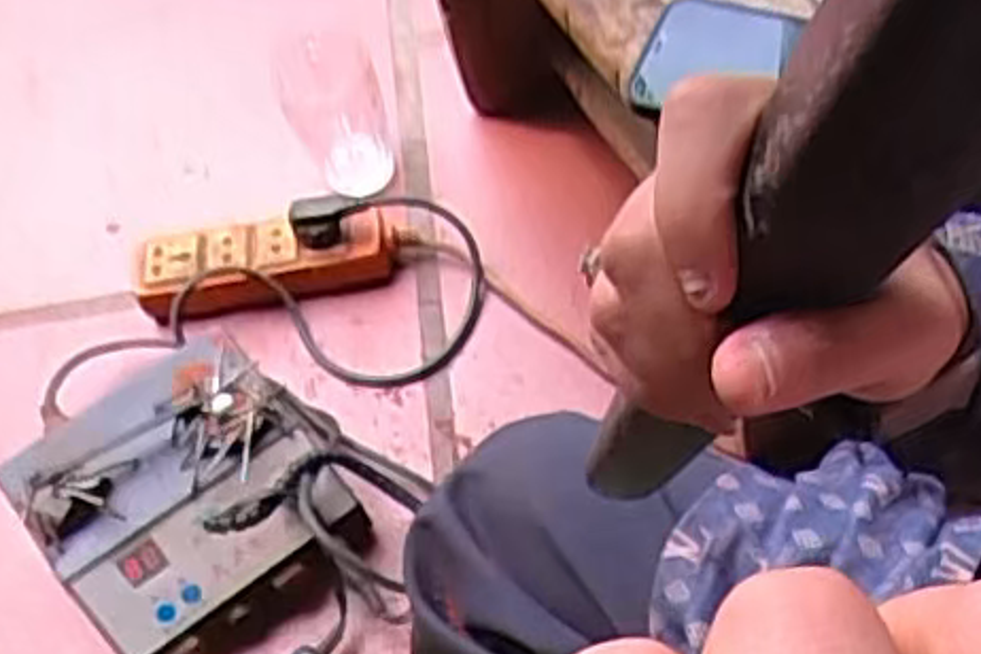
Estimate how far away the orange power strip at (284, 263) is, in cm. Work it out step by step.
Edge pixels: (134, 285), (394, 239)
Real size ≈ 20.1 cm
Apparent size = sqrt((394 - 134)^2 + (285 - 239)^2) = 264 px
Focal length ≈ 1220 px
Depth = focal length * real size / apparent size = 1220 * 20.1 / 264 = 92.9 cm
